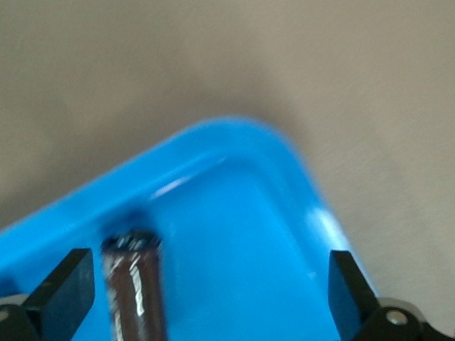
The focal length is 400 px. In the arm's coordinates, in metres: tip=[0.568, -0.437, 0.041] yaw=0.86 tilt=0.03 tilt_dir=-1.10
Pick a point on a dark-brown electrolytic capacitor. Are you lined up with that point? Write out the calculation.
Dark-brown electrolytic capacitor: pixel (131, 254)
Going straight down, the gripper lands at: (217, 228)
Offset right in the image ≈ -0.040 m
Offset up in the image ≈ -0.004 m
Image right, in the arm's axes = (cos(yaw), sin(yaw)) = (cos(0.86), sin(0.86)) = (0.652, 0.758)
Image up, in the arm's axes = (-sin(yaw), cos(yaw)) = (-0.758, 0.652)
Move = offset right * image right + offset up * image up = -0.040 * (0.652, 0.758) + (-0.004) * (-0.758, 0.652) = (-0.023, -0.033) m
New position = tip + move = (0.568, -0.437) + (-0.023, -0.033) = (0.545, -0.470) m
Distance to move = sqrt((-0.023)^2 + (-0.033)^2) = 0.040 m
Lined up (within 0.02 m)? 0.040 >= 0.02, so no
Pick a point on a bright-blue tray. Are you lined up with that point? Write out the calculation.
Bright-blue tray: pixel (246, 227)
Going straight down, the gripper lands at: (217, 228)
Offset right in the image ≈ 0.014 m
Offset up in the image ≈ 0.000 m
Image right, in the arm's axes = (cos(yaw), sin(yaw)) = (cos(0.86), sin(0.86)) = (0.652, 0.758)
Image up, in the arm's axes = (-sin(yaw), cos(yaw)) = (-0.758, 0.652)
Move = offset right * image right + offset up * image up = 0.014 * (0.652, 0.758) + 0.000 * (-0.758, 0.652) = (0.009, 0.011) m
New position = tip + move = (0.568, -0.437) + (0.009, 0.011) = (0.577, -0.426) m
Distance to move = sqrt(0.009^2 + 0.011^2) = 0.014 m
Lined up (within 0.02 m)? 0.014 < 0.02, so yes
